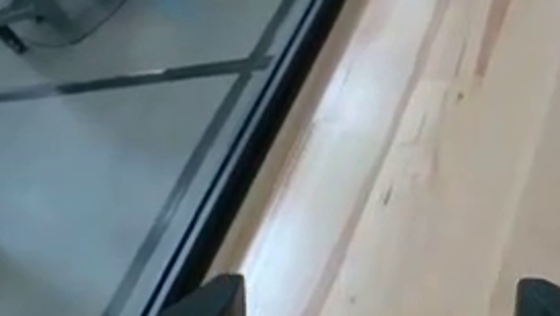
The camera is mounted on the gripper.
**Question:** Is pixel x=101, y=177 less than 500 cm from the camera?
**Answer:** yes

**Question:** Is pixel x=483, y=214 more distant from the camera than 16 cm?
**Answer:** yes

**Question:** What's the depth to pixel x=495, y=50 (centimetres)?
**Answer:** 38.6 cm

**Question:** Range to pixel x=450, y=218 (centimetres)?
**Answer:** 32.6 cm

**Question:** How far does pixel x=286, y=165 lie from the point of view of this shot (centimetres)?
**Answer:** 43.0 cm

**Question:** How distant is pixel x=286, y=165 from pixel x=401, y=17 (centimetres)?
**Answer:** 13.3 cm

